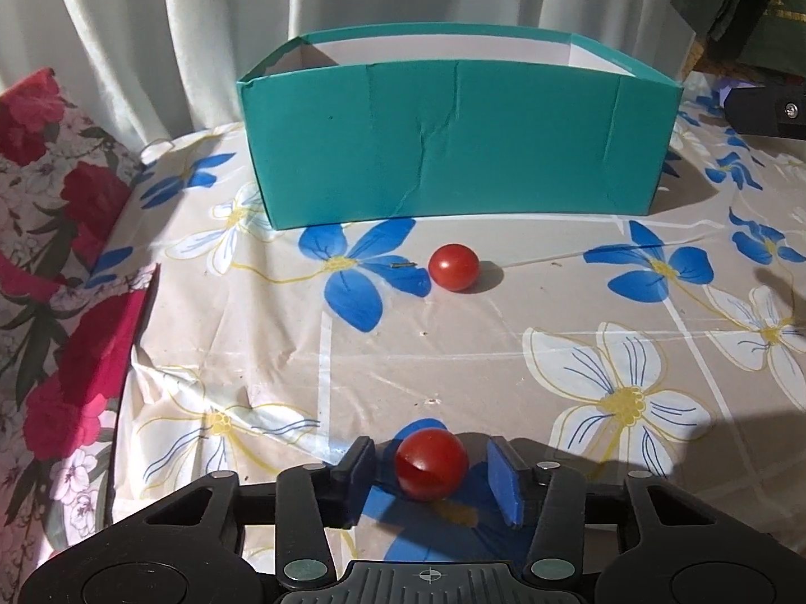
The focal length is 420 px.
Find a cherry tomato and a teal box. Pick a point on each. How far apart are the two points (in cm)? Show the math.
Cherry tomato: at (432, 458), depth ≈ 14.0 cm
Teal box: at (413, 120), depth ≈ 21.9 cm
Offset across the image ≈ 17.0 cm
Depth offset = 21.9 - 14.0 = 7.9 cm
Distance = sqrt(offset across the image^2 + depth offset^2) = sqrt(17.0^2 + 7.9^2) = 18.7 cm
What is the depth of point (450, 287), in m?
0.222
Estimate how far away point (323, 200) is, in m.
0.257
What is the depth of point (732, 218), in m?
0.294
